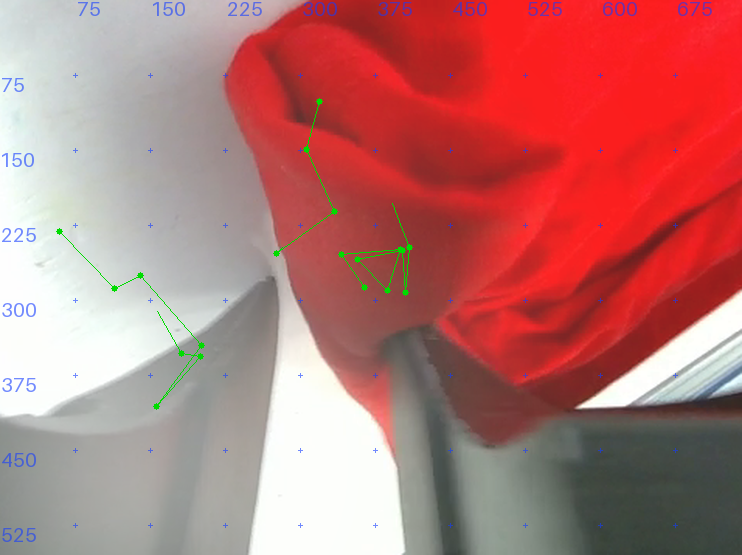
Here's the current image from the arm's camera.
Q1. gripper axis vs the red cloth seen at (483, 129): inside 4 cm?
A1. Nope.

